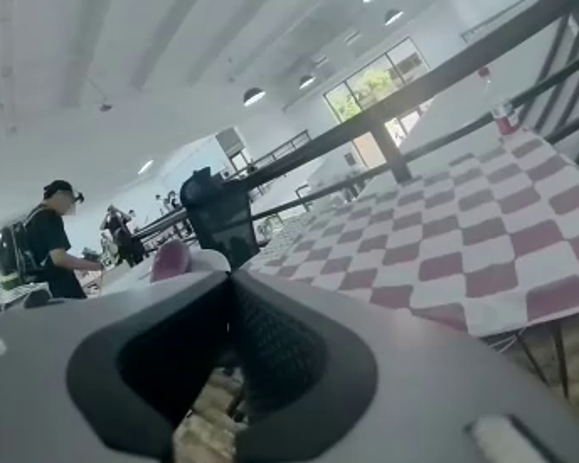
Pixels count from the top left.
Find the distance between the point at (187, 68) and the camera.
4.2 m
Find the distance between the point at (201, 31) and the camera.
3.4 m
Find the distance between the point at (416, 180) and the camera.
0.9 m
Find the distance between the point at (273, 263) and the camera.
0.9 m
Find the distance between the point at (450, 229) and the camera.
0.6 m
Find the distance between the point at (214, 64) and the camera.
4.6 m
